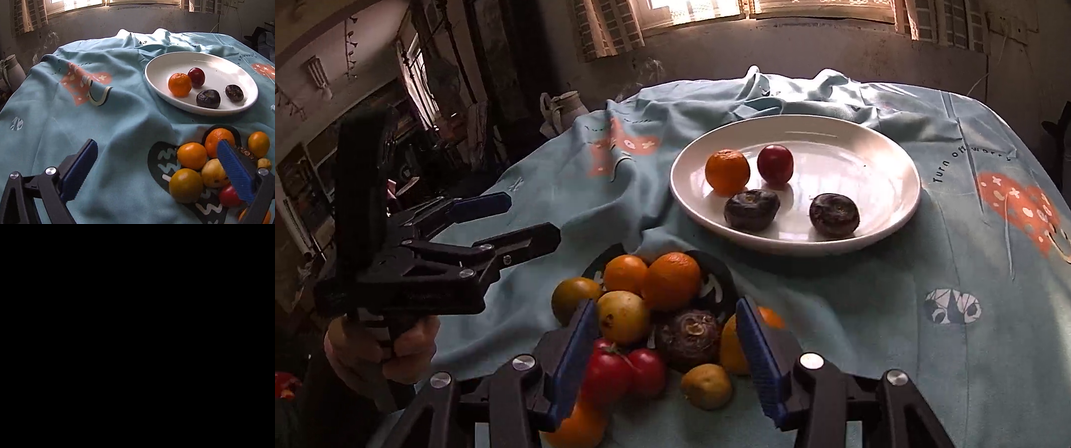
Input: Measure how far point (x=84, y=196) and the blue patterned tablecloth near (x=108, y=127) are from each other. Round it.
Output: 0.12m
Input: Measure how far the red fruit near (x=197, y=77) and point (x=133, y=96) are from each other. Round it.
Output: 0.14m
Input: Measure how far point (x=242, y=182) and point (x=191, y=77) are from each other. Round it.
Output: 0.25m
Input: Measure how far point (x=235, y=58) and point (x=50, y=43) are from each other. Round it.
Output: 1.11m
Input: ok so the red fruit near (x=197, y=77) and the blue patterned tablecloth near (x=108, y=127), which one is further away from the camera in this shot
Output: The red fruit
Input: Am I right that point (x=50, y=43) is closer to the camera than point (x=273, y=150), or not?
Output: No
Input: Given point (x=242, y=182) and point (x=133, y=96), return the one farther from the camera.
Output: Point (x=133, y=96)
